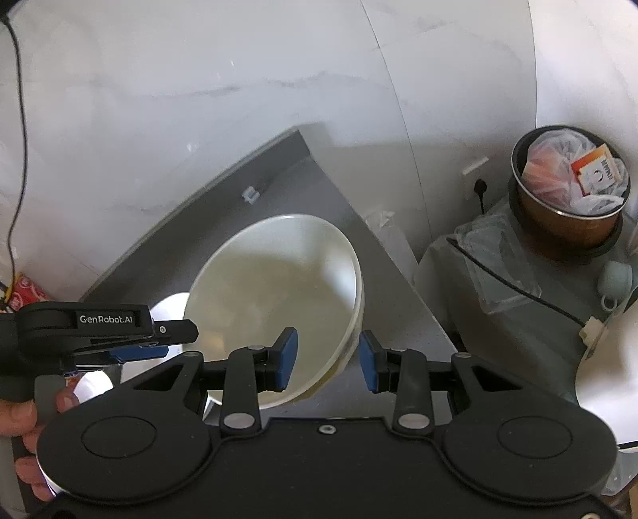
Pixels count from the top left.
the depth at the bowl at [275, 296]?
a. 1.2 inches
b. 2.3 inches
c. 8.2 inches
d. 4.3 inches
c
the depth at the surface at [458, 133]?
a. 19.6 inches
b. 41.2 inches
a
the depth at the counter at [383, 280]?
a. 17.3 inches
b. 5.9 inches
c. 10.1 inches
c
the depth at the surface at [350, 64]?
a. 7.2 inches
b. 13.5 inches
b
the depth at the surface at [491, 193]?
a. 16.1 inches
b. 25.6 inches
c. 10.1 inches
b
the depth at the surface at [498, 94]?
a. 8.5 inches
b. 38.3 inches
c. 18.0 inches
c
